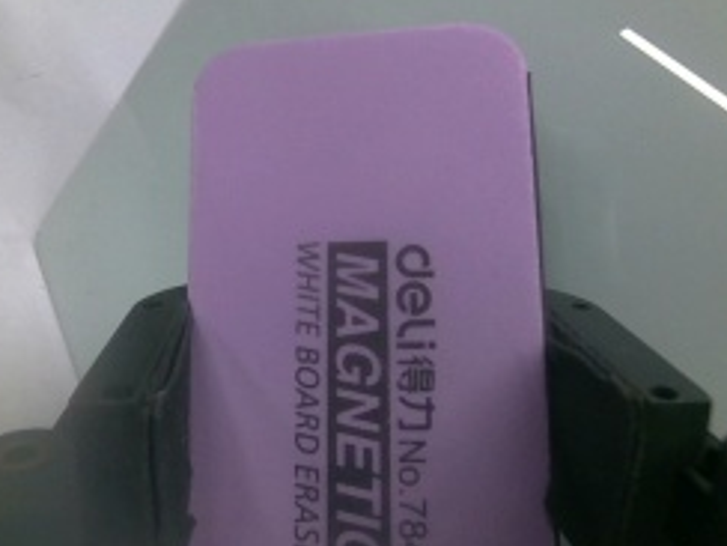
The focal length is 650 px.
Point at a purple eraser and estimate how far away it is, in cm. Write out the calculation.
Position in the image: (373, 541)
Edge pixels: (195, 340), (543, 340)
Span in pixels = 543 - 195 = 348 px
Physical span ≈ 4.3 cm
Depth = focal length × physical span / span in pixels = 650 × 4.3 / 348 = 8.0 cm
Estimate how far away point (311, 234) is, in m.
0.08
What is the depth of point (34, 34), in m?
0.31
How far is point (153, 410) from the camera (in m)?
0.07
